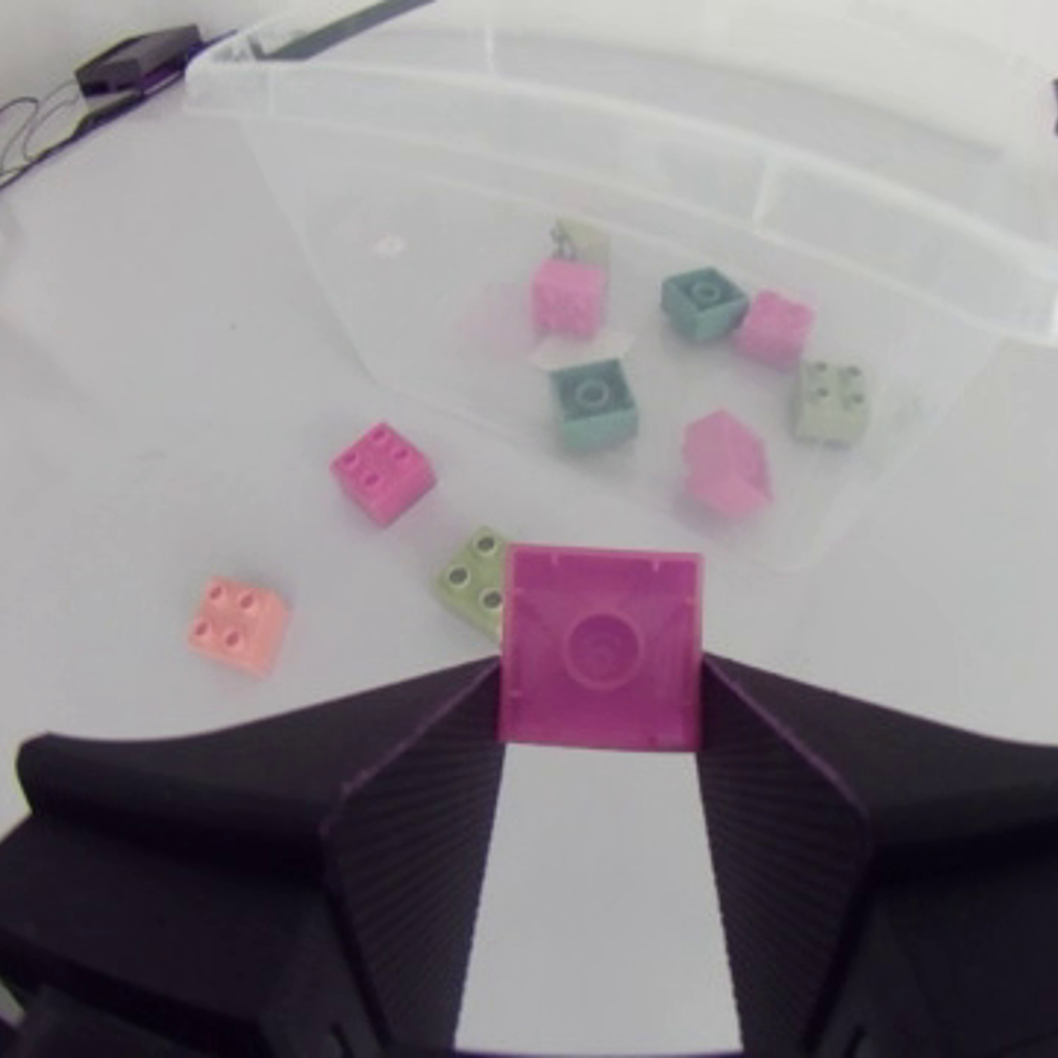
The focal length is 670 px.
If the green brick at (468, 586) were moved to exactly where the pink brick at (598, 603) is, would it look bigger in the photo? yes
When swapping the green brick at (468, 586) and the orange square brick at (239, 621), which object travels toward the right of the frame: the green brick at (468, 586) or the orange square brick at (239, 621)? the orange square brick
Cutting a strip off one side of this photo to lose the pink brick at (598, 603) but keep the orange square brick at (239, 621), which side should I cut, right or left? right
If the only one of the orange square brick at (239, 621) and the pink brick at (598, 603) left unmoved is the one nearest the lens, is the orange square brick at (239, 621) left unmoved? no
